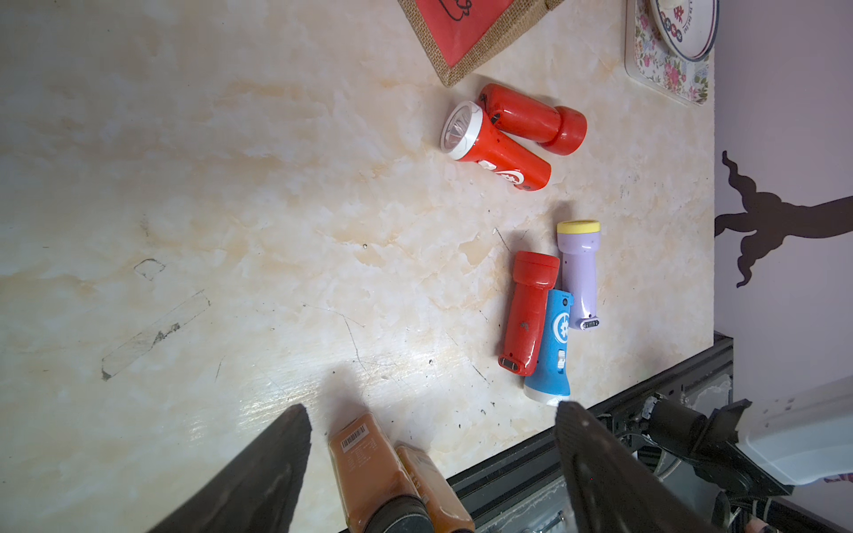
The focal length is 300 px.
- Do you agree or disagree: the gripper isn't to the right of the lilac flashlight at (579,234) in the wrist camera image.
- Agree.
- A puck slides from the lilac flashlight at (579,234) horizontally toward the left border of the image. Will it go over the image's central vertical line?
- Yes.
